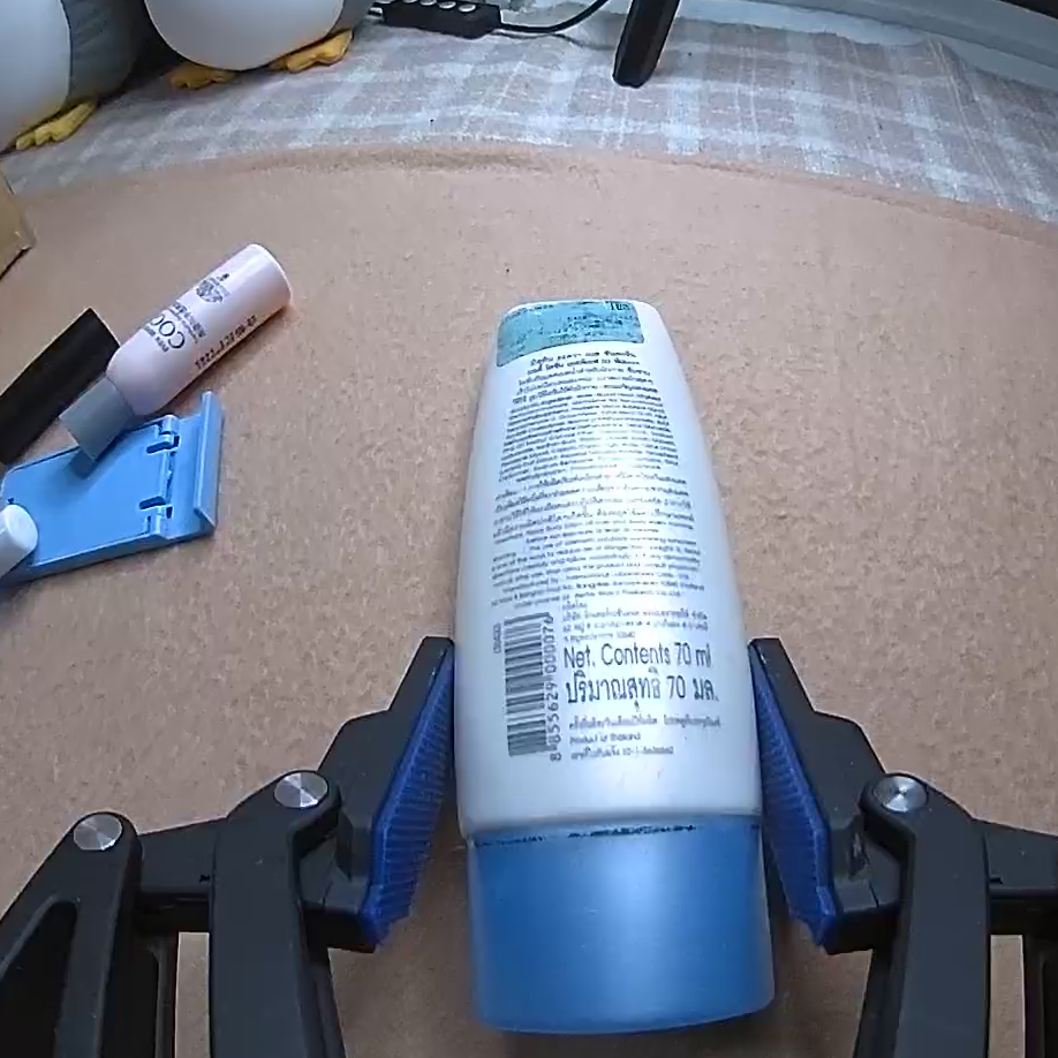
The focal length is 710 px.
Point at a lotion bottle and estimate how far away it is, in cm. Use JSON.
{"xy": [604, 704], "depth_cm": 9.1}
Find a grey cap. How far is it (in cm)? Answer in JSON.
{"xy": [98, 413], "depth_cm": 14.4}
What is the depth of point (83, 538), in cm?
13.8
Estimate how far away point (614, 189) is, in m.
0.206
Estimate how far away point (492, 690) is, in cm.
9.8
